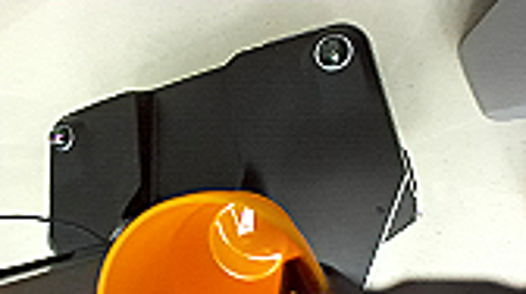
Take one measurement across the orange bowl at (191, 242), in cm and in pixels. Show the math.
Real size ~ 7.9 cm
Endpoints: (114, 242), (305, 242)
Size in pixels = 305 - 114 = 191 px
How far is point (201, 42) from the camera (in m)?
0.817
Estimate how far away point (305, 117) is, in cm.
42.6
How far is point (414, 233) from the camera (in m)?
0.624
